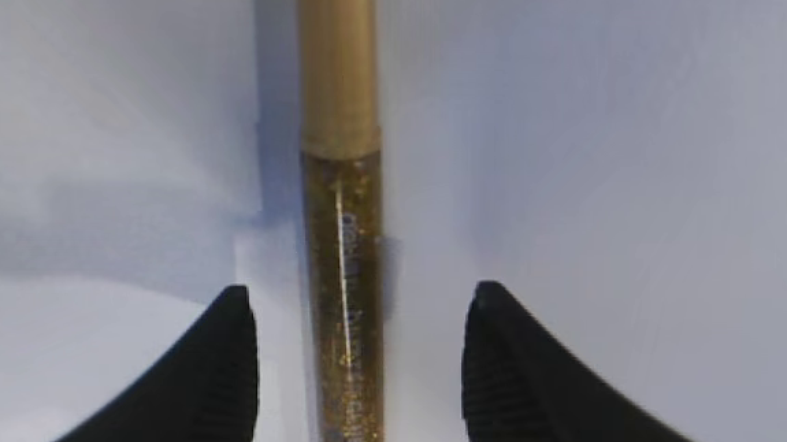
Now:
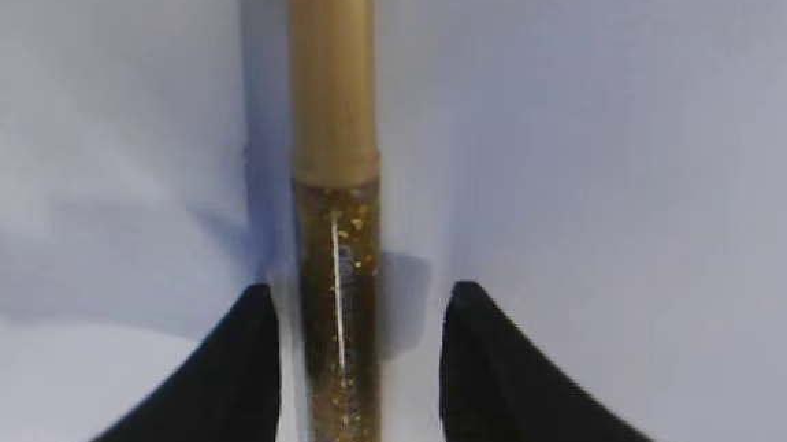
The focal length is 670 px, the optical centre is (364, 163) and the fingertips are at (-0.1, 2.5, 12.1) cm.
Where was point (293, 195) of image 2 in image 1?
[302, 168]
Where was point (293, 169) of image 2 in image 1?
[301, 143]
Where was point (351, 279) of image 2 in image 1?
[354, 245]
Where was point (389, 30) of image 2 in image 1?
[392, 16]
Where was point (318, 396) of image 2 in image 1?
[325, 356]
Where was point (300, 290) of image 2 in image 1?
[307, 256]
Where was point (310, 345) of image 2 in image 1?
[316, 307]
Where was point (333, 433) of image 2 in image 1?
[338, 392]
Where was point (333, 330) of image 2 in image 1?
[337, 294]
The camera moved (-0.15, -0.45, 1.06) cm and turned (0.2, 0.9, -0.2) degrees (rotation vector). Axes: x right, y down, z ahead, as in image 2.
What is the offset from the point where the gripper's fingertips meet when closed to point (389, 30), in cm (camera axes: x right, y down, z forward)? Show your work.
Match in image 1: (392, 16)
Lens distortion: small, but the point shifts too little to triangulate reliably
Estimated depth ≈ 10.3 cm
Right of the camera = (x − centre x) × depth / focal length = (389 − 364) × 10.3 / 670 = 0.4 cm
Down from the camera = (y − centre y) × depth / focal length = (30 − 163) × 10.3 / 670 = -2.0 cm
From the fingertips = (right, down, depth) − fingertips = (0.4, -2.0, 10.3) − (-0.1, 2.5, 12.1) = (0.5, -4.5, -1.8) cm
Between the fingers? no
